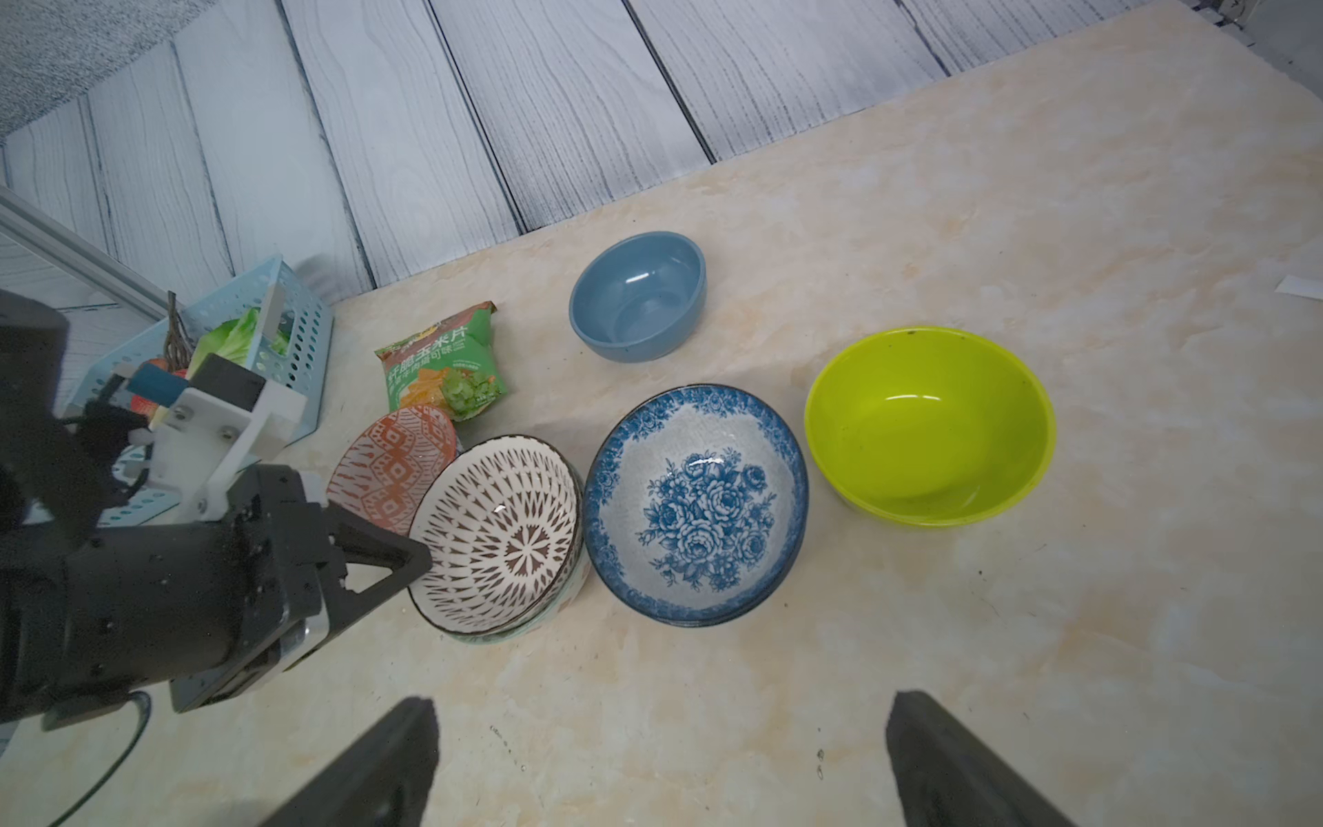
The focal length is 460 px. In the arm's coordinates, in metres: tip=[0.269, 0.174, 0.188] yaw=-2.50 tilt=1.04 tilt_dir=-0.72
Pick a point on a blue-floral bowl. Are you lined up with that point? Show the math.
Blue-floral bowl: at (695, 492)
Spot straight below the gripper: (772, 720)
Gap right in the picture ≈ -0.028 m
Gap up in the picture ≈ 0.108 m
Picture right, in the arm's axes = (cos(yaw), sin(yaw)) = (cos(-2.50), sin(-2.50)) = (-0.801, -0.598)
Picture up, in the arm's axes = (-sin(yaw), cos(yaw)) = (0.598, -0.801)
Move = gap right * picture right + gap up * picture up = -0.028 * (-0.801, -0.598) + 0.108 * (0.598, -0.801) = (0.087, -0.070) m
Goal = tip + move = (0.269, 0.174) + (0.087, -0.070) = (0.356, 0.104) m
Length of the move = sqrt(0.087^2 + (-0.070)^2) = 0.112 m
Lined up (within 0.02 m)? 0.112 >= 0.02, so no
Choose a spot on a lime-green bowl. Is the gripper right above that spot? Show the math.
Lime-green bowl: at (930, 426)
Spot straight below the gripper: (772, 720)
Gap right in the picture ≈ 0.109 m
Gap up in the picture ≈ 0.139 m
Picture right, in the arm's axes = (cos(yaw), sin(yaw)) = (cos(-2.50), sin(-2.50)) = (-0.801, -0.598)
Picture up, in the arm's axes = (-sin(yaw), cos(yaw)) = (0.598, -0.801)
Move = gap right * picture right + gap up * picture up = 0.109 * (-0.801, -0.598) + 0.139 * (0.598, -0.801) = (-0.004, -0.177) m
Goal = tip + move = (0.269, 0.174) + (-0.004, -0.177) = (0.265, -0.003) m
Length of the move = sqrt((-0.004)^2 + (-0.177)^2) = 0.177 m
Lined up (within 0.02 m)? 0.177 >= 0.02, so no
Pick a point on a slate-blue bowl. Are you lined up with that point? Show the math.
Slate-blue bowl: at (641, 291)
Spot straight below the gripper: (772, 720)
Gap right in the picture ≈ -0.074 m
Gap up in the picture ≈ 0.301 m
Picture right, in the arm's axes = (cos(yaw), sin(yaw)) = (cos(-2.50), sin(-2.50)) = (-0.801, -0.598)
Picture up, in the arm's axes = (-sin(yaw), cos(yaw)) = (0.598, -0.801)
Move = gap right * picture right + gap up * picture up = -0.074 * (-0.801, -0.598) + 0.301 * (0.598, -0.801) = (0.239, -0.197) m
Goal = tip + move = (0.269, 0.174) + (0.239, -0.197) = (0.508, -0.023) m
Length of the move = sqrt(0.239^2 + (-0.197)^2) = 0.310 m
Lined up (within 0.02 m)? 0.310 >= 0.02, so no
